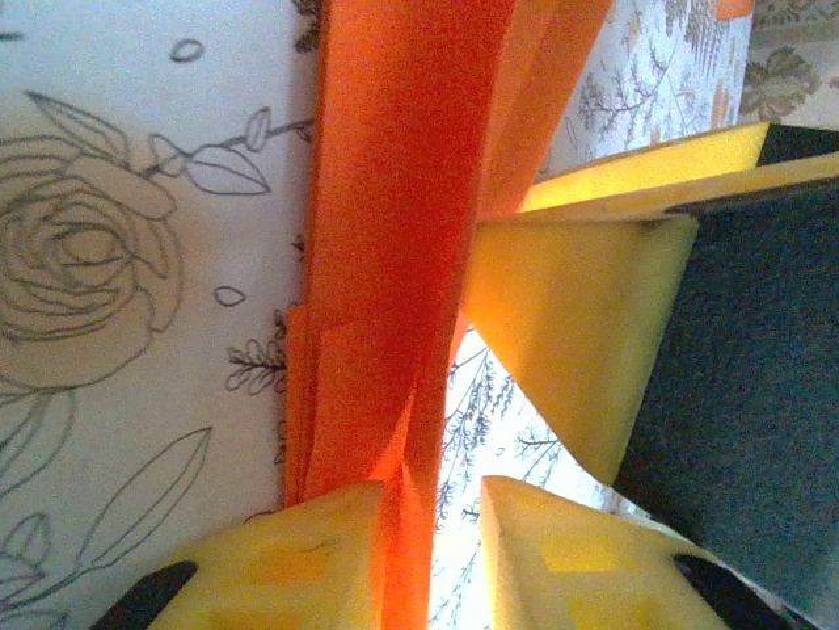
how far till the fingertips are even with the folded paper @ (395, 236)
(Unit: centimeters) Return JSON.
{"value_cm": 1.7}
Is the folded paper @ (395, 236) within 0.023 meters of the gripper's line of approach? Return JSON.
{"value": false}
